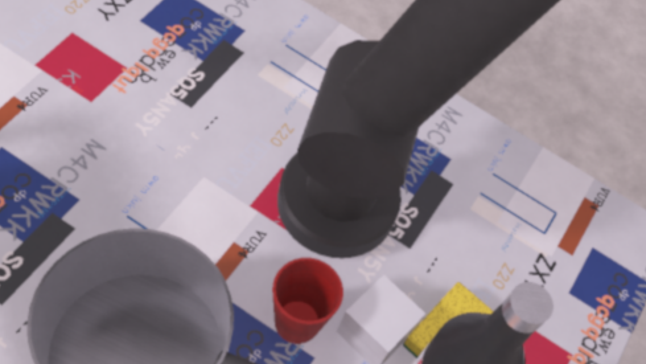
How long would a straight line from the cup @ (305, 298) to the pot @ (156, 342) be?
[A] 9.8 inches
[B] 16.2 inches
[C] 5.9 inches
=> [C]
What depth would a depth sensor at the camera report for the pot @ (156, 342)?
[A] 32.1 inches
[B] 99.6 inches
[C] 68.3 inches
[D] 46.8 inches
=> [A]
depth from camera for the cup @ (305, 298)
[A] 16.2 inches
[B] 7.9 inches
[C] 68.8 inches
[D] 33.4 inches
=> [D]
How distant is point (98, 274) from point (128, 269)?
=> 1.2 inches
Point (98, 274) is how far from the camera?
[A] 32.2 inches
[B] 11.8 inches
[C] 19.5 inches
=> [A]
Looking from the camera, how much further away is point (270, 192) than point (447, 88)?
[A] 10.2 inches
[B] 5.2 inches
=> [A]
